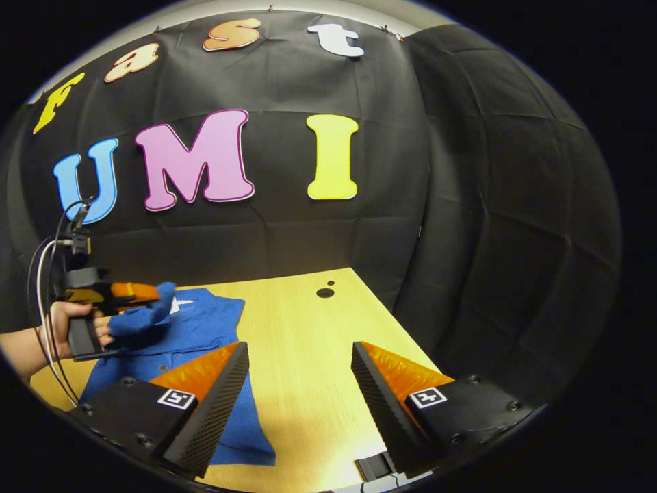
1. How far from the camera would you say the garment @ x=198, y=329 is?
441 mm.
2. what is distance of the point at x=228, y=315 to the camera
509 mm.
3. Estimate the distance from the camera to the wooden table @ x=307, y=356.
407 mm.
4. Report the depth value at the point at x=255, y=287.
679 mm.
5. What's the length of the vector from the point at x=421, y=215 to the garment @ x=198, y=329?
867 mm.
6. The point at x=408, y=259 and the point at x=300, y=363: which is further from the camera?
The point at x=408, y=259.
